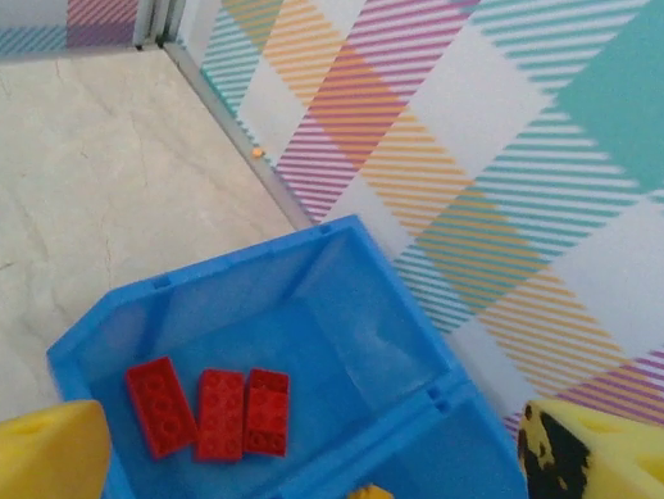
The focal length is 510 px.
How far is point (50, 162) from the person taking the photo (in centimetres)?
44.4

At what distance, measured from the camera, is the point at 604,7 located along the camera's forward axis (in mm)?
312

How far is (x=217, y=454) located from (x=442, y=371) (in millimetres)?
171

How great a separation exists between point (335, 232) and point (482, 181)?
0.414ft

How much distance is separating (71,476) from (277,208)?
0.461 meters

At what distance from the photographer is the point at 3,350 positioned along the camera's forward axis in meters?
0.346

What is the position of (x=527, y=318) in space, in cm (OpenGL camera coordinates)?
(16.0, -5.6, -42.2)

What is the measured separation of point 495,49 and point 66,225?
14.62 inches

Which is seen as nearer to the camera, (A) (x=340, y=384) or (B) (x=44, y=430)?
(B) (x=44, y=430)

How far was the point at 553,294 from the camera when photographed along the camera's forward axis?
39.8cm

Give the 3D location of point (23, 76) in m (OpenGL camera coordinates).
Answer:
(-0.310, 0.174, -0.483)

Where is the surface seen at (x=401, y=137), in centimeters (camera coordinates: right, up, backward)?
(6.2, 9.9, -44.9)

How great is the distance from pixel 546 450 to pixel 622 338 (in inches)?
13.21

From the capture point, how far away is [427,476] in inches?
15.95

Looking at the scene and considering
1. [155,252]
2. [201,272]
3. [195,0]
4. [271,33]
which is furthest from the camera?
[195,0]

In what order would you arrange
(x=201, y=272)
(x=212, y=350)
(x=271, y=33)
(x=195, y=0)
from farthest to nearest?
(x=195, y=0) > (x=271, y=33) > (x=212, y=350) > (x=201, y=272)

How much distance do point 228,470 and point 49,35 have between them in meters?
0.525

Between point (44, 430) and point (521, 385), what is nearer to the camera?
point (44, 430)

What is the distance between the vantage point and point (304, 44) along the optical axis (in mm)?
492

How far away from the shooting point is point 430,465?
400mm

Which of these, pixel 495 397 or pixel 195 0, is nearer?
pixel 495 397

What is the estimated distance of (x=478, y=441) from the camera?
36.2 centimetres

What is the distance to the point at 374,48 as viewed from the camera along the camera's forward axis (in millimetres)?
437
